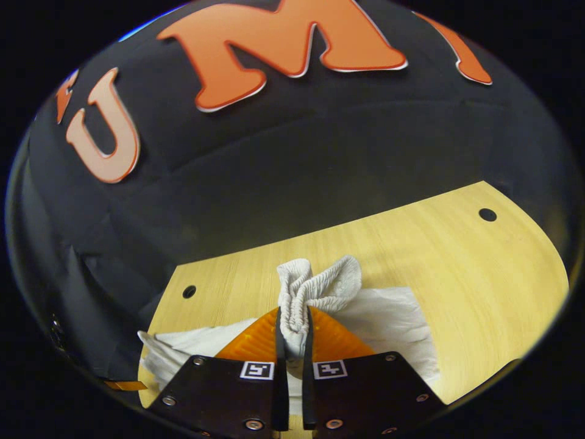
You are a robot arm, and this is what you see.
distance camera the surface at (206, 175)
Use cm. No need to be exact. The camera sees the surface at (206, 175) at a depth of 35 cm.
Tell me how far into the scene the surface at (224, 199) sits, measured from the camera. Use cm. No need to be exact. In this image, the depth of the surface at (224, 199) is roughly 39 cm.
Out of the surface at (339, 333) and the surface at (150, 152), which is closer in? The surface at (339, 333) and the surface at (150, 152) differ in depth, and the closer of them is the surface at (339, 333).
